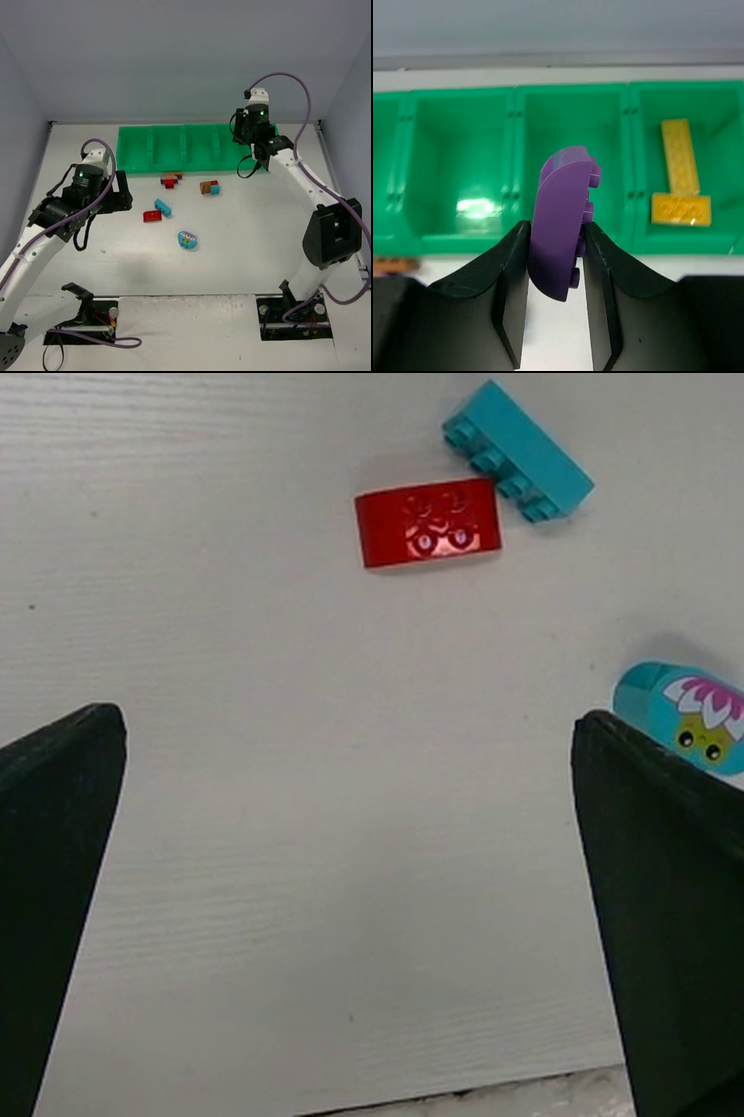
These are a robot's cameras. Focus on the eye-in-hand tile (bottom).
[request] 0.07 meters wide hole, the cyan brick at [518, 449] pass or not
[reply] yes
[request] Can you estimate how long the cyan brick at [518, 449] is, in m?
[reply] 0.064 meters
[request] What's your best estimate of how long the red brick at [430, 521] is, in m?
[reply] 0.060 meters
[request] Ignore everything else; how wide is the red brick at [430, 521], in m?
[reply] 0.031 meters
